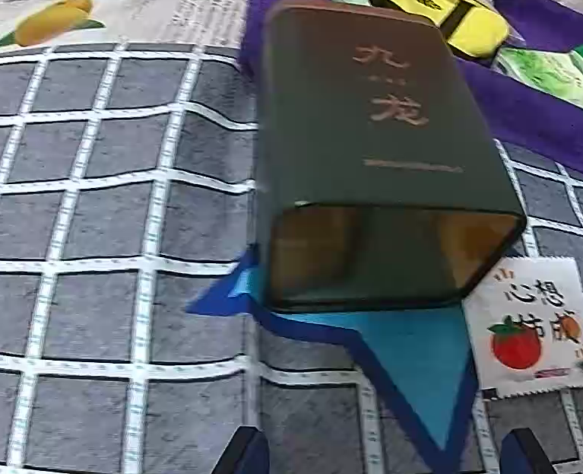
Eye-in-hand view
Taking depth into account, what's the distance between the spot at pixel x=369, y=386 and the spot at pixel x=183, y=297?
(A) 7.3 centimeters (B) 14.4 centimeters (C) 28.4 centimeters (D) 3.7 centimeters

(A) 7.3 centimeters

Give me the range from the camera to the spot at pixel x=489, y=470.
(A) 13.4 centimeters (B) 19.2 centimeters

(A) 13.4 centimeters

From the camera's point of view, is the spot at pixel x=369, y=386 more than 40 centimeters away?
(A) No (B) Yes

(A) No

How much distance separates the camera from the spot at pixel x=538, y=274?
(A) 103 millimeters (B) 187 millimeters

(B) 187 millimeters

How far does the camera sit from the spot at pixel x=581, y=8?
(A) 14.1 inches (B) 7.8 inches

(A) 14.1 inches

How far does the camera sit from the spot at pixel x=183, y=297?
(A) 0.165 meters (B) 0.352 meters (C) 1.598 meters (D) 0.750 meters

(A) 0.165 meters

